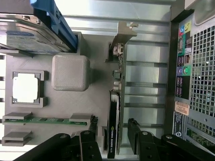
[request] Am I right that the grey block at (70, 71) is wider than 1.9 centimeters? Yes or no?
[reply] yes
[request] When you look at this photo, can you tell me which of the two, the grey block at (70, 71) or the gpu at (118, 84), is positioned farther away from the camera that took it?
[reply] the gpu
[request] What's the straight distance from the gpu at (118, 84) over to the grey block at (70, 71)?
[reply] 8.6 centimeters
